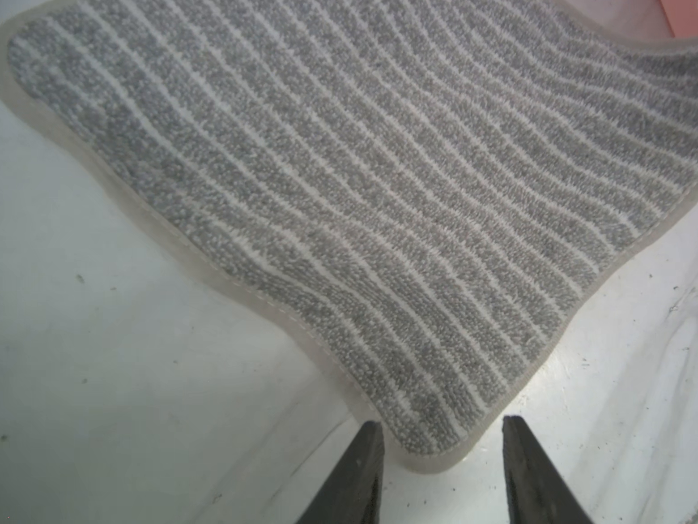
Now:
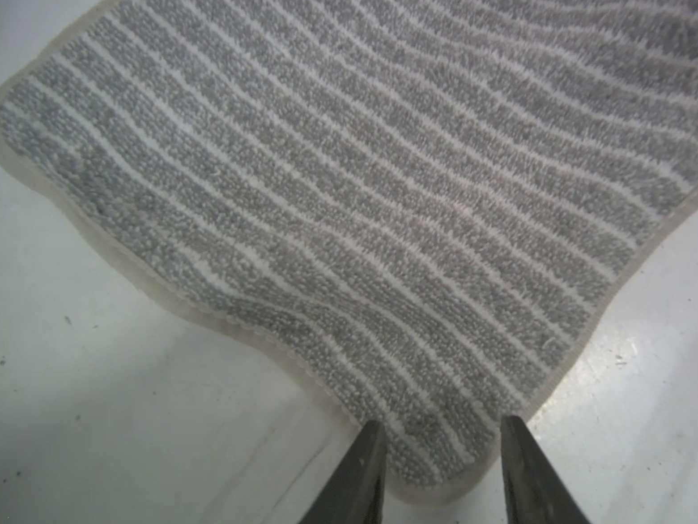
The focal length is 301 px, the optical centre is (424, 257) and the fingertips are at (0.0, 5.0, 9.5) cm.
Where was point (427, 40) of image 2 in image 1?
[452, 76]
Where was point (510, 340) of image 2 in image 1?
[502, 336]
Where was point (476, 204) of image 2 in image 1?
[484, 222]
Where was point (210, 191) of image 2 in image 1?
[243, 170]
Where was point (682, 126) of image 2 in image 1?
[637, 188]
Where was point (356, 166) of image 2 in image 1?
[385, 172]
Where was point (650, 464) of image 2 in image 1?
[600, 444]
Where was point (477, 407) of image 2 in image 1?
[471, 389]
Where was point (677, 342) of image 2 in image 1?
[624, 352]
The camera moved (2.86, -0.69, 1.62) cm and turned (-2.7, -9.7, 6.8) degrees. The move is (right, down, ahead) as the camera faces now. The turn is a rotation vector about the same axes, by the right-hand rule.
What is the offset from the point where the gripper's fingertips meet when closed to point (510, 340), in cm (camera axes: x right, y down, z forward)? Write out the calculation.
Same point in image 1: (502, 336)
Lens distortion: small
With the camera's turn undone = (502, 336) rotated by (2.7, 9.7, -6.8) degrees = (567, 312)
Shift in x = 567 - 510 = 57 px
Pixels from centre = 567 - 424 = 143 px
Depth = (focal length * move right - pixels from centre * move ahead) / shift = (301 * 2.86 - 143 * 1.62) / 57 = (860.86 - 231.66) / 57 = 629.2 / 57 = 11.0 cm
Right of the camera ~ 3.1 cm
Down from the camera ~ 2.8 cm
Offset = (right, down, depth) - fingertips = (3.1, 2.8, 11.0) - (0.0, 5.0, 9.5) = (3.1, -2.2, 1.5) cm
If I closed now, would that point be between the fingertips? no
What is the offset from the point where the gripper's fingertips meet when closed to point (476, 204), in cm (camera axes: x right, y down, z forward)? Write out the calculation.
Same point in image 1: (484, 222)
Lens distortion: small
With the camera's turn undone = (484, 222) rotated by (2.7, 9.7, -6.8) degrees = (534, 195)
Shift in x = 534 - 476 = 58 px
Pixels from centre = 534 - 424 = 110 px
Depth = (focal length * move right - pixels from centre * move ahead) / shift = (301 * 2.86 - 110 * 1.62) / 58 = (860.86 - 178.2) / 58 = 682.66 / 58 = 11.8 cm
Right of the camera ~ 2.0 cm
Down from the camera ~ -1.9 cm
Offset = (right, down, depth) - fingertips = (2.0, -1.9, 11.8) - (0.0, 5.0, 9.5) = (2.0, -6.9, 2.3) cm
If I closed now, would that point be between the fingertips? no
